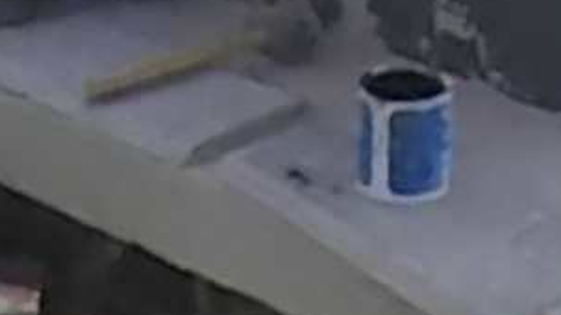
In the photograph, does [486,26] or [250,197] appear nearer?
[250,197]

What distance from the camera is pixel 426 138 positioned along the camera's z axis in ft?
4.906

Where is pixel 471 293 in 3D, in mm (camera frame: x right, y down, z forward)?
(187, 134, 1394)

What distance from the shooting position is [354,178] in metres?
1.549

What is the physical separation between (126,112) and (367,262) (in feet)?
1.470

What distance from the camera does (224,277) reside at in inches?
65.88

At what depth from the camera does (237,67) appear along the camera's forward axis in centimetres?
190.3

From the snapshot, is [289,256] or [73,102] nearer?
[289,256]

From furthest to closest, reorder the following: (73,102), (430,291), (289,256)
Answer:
(73,102)
(289,256)
(430,291)

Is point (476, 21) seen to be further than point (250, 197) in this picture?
Yes

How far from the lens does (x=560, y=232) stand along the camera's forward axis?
1.461 meters

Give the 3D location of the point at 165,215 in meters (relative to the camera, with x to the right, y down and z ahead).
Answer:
(-0.136, 0.069, 1.715)

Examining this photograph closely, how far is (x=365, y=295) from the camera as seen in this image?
148.9 cm

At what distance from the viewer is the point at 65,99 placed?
68.48 inches

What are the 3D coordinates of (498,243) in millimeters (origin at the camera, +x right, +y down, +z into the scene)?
(226, 89, 1467)

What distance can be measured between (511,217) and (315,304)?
0.765ft

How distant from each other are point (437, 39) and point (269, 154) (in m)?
0.330

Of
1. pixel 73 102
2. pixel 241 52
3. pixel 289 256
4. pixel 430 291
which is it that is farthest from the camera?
pixel 241 52

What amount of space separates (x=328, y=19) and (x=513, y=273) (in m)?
0.568

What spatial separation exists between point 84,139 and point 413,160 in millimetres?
450

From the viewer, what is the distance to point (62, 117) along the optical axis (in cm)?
176.1

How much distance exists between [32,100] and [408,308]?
60.6cm

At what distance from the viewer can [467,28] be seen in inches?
70.37
